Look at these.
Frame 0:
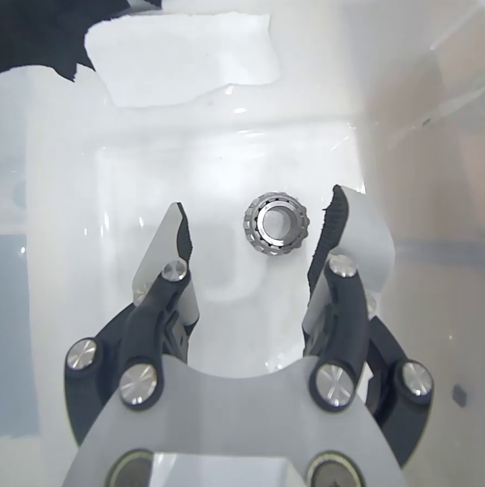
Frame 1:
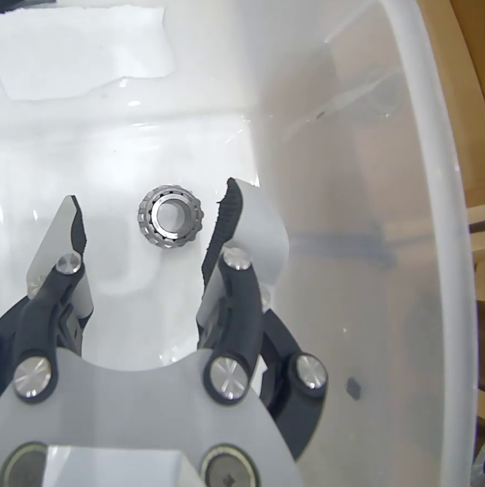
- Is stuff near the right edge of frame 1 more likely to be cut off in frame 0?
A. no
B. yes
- B.
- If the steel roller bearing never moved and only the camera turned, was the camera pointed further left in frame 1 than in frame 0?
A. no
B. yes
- A.
